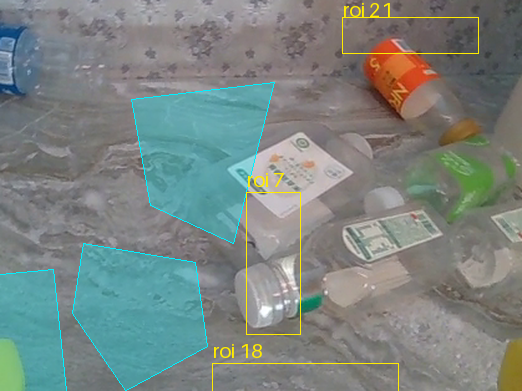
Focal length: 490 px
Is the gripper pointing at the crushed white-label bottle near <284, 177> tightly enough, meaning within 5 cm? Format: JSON {"estimate": false}
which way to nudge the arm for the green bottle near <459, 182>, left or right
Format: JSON {"estimate": "right"}
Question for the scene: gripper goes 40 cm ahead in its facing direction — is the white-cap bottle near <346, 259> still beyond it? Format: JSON {"estimate": false}
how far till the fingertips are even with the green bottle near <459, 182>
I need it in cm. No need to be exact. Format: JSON {"estimate_cm": 30}
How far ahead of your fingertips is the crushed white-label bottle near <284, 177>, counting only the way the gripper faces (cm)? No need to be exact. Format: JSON {"estimate_cm": 28}
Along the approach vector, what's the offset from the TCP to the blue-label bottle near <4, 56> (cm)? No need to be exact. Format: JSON {"estimate_cm": 37}
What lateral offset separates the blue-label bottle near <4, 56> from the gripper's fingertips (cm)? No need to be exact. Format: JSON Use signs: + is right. {"right_cm": -23}
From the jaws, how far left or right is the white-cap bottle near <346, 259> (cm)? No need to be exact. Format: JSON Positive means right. {"right_cm": 6}
